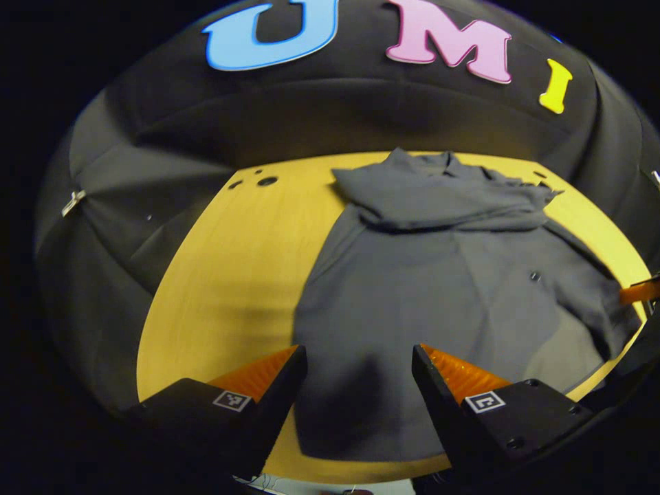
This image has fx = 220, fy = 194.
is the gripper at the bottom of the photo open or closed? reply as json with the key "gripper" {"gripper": "open"}
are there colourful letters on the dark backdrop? yes, there are
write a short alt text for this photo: a gripper reaches toward a dark grey garment laid out on a light wooden surface.
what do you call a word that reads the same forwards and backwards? a palindrome
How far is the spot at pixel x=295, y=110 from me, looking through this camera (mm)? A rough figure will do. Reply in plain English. The spot at pixel x=295, y=110 sits 425mm from the camera.
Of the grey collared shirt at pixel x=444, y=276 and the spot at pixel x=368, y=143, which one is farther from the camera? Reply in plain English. Looking at the spot at pixel x=368, y=143 and the grey collared shirt at pixel x=444, y=276, the one further back is the spot at pixel x=368, y=143.
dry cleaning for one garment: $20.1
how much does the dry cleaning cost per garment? it costs $20.1 per garment.
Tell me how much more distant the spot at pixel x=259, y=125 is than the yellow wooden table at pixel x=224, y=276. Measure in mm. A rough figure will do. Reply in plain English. Compared with the yellow wooden table at pixel x=224, y=276, the spot at pixel x=259, y=125 is farther from the lens by 163mm.
